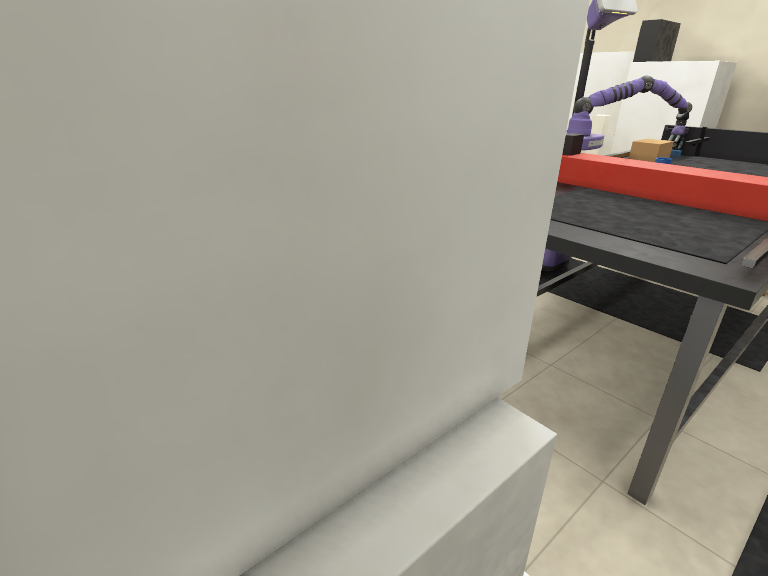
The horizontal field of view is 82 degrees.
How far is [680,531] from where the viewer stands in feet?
4.62

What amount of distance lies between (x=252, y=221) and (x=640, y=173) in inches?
77.78

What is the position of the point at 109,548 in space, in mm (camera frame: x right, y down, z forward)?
(-164, 155, 261)

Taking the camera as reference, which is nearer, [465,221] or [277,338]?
[277,338]

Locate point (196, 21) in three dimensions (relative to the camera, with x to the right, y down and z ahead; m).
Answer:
(-0.085, -0.121, 0.200)

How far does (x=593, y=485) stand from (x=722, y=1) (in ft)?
15.27

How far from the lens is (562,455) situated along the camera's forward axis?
5.535 feet

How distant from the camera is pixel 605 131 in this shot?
4.16 metres

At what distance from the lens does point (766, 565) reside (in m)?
1.30

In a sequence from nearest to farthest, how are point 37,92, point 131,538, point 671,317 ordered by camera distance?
1. point 37,92
2. point 131,538
3. point 671,317

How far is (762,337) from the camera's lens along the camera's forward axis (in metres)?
2.46

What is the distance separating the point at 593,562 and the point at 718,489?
616 millimetres

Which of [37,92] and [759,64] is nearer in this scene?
[37,92]

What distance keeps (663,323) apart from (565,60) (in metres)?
2.69

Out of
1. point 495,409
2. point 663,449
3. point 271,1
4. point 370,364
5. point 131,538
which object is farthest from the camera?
point 663,449

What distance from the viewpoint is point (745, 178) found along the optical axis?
1.62m

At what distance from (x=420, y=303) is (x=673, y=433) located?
137.3 cm

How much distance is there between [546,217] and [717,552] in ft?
4.95

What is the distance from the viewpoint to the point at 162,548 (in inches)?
11.29

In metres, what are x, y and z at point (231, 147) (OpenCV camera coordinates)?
(-0.080, -0.073, 0.229)

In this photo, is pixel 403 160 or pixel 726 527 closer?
pixel 403 160

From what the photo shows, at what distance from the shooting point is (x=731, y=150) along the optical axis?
8.992ft

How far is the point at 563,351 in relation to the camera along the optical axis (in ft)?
7.65
